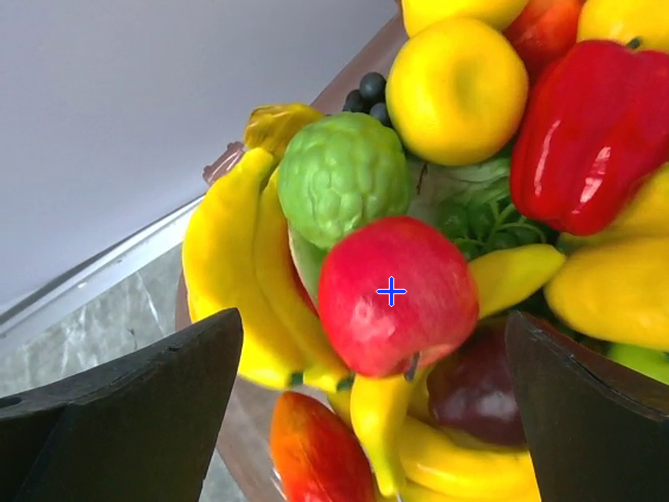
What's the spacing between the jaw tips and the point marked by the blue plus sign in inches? 2.0
